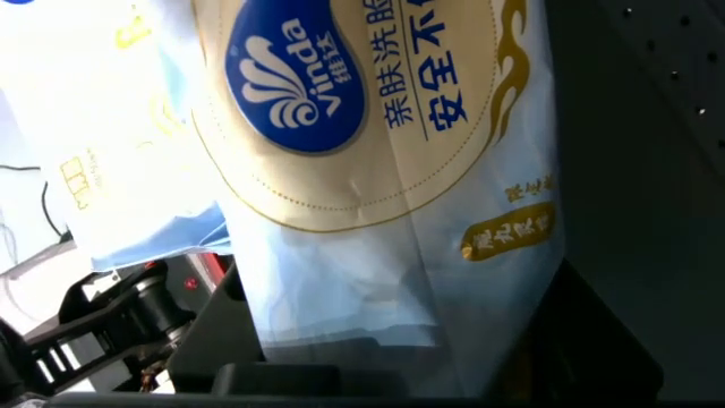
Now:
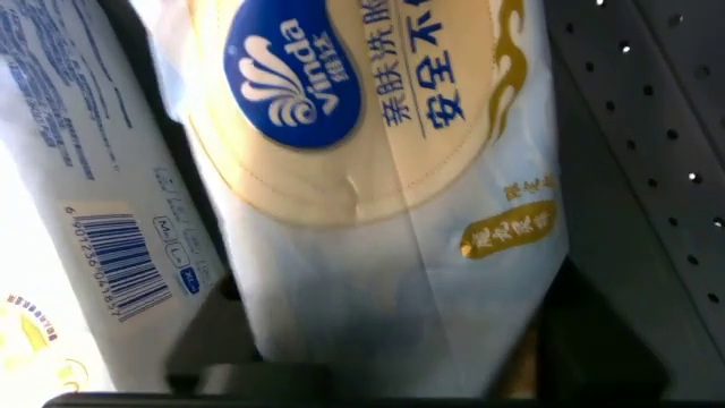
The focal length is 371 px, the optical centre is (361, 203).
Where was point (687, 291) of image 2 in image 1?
[722, 179]
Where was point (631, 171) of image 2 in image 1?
[653, 71]
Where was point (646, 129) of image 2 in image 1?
[661, 25]
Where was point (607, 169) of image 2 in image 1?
[630, 73]
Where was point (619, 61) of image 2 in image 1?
out of view
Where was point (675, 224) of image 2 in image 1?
[702, 112]
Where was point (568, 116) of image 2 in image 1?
[588, 29]
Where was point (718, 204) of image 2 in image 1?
out of view
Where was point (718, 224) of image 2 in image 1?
out of view
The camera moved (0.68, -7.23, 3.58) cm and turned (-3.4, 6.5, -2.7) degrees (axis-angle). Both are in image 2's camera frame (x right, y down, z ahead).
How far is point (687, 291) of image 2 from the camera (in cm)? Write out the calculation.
Match in image 1: (722, 179)
Lens distortion: small
Corrected for the turn = (722, 179) rotated by (3.4, -6.5, 2.7) degrees = (650, 175)
Parallax in y = 175 - 291 = -116 px
Pixels from centre = 175 - 203 = -28 px
Depth = (focal length * move down - pixels from centre * move ahead) / parallax = (371 * (-7.23) - (-28) * 3.58) / (-116) = (-2682.33 - (-100.24)) / (-116) = -2582.09 / (-116) = 22.3 cm
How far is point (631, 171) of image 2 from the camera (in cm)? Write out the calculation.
Match in image 1: (653, 71)
Lens distortion: small
Corrected for the turn = (653, 71) rotated by (3.4, -6.5, 2.7) degrees = (601, 69)
Parallax in y = 69 - 171 = -102 px
Pixels from centre = 69 - 203 = -134 px
Depth = (focal length * move down - pixels from centre * move ahead) / parallax = (371 * (-7.23) - (-134) * 3.58) / (-102) = (-2682.33 - (-479.72)) / (-102) = -2202.61 / (-102) = 21.6 cm
